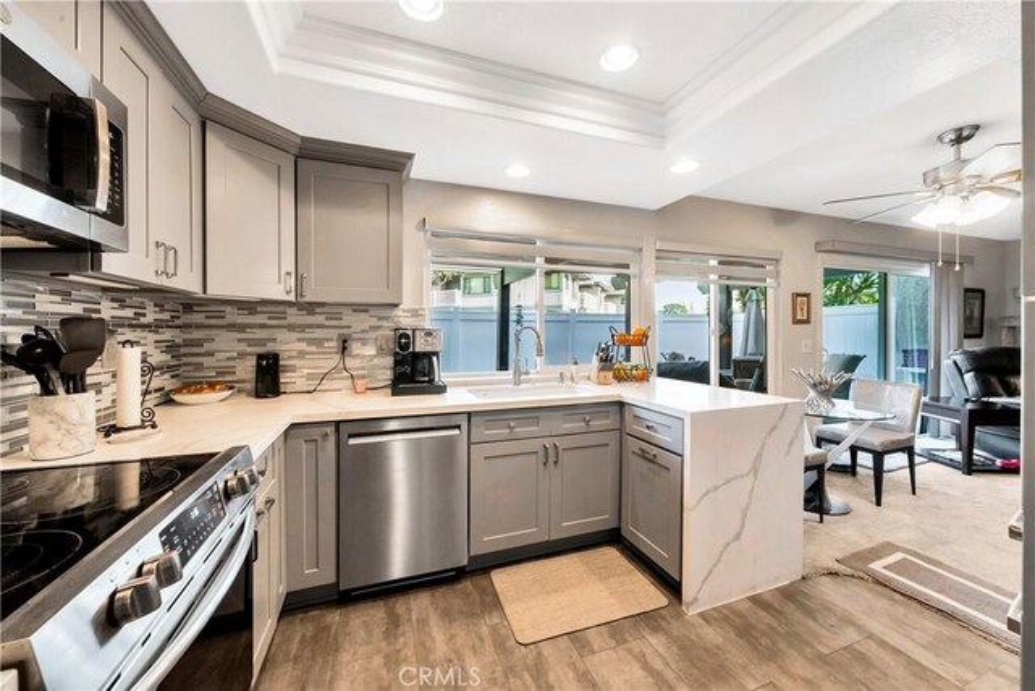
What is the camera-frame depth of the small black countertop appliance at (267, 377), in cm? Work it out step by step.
Opposite edges: (267, 351), (267, 398)
Real span across the line of sight ≈ 25.7 cm
Apparent span = 398 - 351 = 47 px
Focal length ≈ 420 px
Distance from the camera = focal length * real span / apparent span = 420 * 25.7 / 47 = 229.7 cm
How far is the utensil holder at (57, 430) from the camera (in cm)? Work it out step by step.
Opposite edges: (62, 394), (62, 459)
Real span across the line of sight ≈ 18.5 cm
Apparent span = 459 - 394 = 65 px
Distance from the camera = focal length * real span / apparent span = 420 * 18.5 / 65 = 119.5 cm
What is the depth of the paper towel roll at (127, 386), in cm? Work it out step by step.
Opposite edges: (129, 344), (128, 428)
Real span across the line of sight ≈ 29.4 cm
Apparent span = sqrt((129 - 128)^2 + (428 - 344)^2) = 84 px
Distance from the camera = focal length * real span / apparent span = 420 * 29.4 / 84 = 147.0 cm
